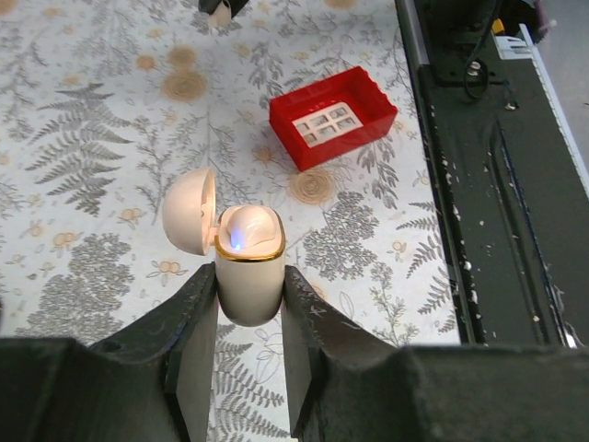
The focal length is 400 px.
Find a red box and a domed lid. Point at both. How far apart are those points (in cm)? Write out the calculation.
Red box: pixel (349, 89), depth ≈ 39.0 cm
Domed lid: pixel (189, 202), depth ≈ 11.5 cm
Offset across the image ≈ 17.0 cm
Depth offset = 39.0 - 11.5 = 27.5 cm
Total distance = sqrt(offset across the image^2 + depth offset^2) = sqrt(17.0^2 + 27.5^2) = 32.3 cm
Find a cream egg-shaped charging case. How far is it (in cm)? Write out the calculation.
Location: (246, 237)
Edge pixels: (184, 175), (280, 302)
Apparent size = sqrt((280 - 184)^2 + (302 - 175)^2) = 159 px
Actual size ≈ 5.0 cm
Depth = focal length * actual size / apparent size = 400 * 5.0 / 159 = 12.6 cm
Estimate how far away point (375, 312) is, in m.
0.308
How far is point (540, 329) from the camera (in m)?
0.301
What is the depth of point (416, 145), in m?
0.374
